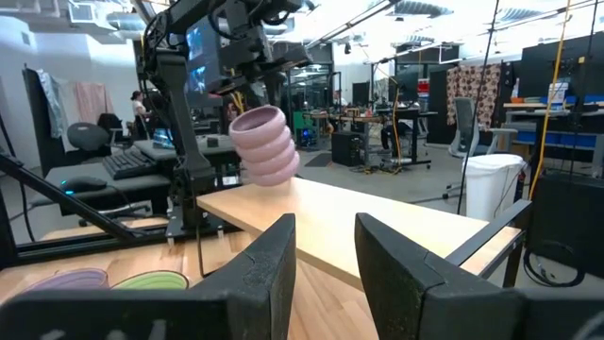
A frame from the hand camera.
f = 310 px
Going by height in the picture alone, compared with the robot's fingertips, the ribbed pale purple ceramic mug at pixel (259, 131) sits higher.
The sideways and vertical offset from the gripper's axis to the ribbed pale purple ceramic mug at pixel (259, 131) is 7 centimeters to the left and 5 centimeters down.
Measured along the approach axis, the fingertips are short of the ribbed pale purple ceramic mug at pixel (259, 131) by 33 centimeters.
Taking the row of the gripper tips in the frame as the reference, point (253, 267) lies below it.
